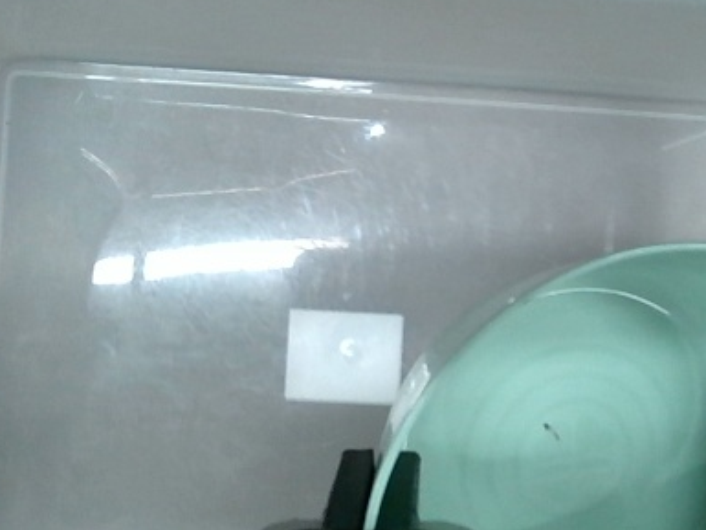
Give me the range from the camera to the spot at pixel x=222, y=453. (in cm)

Around 28.8 cm

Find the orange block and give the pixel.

I don't see the orange block anywhere in the frame.

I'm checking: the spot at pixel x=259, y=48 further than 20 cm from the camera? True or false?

True

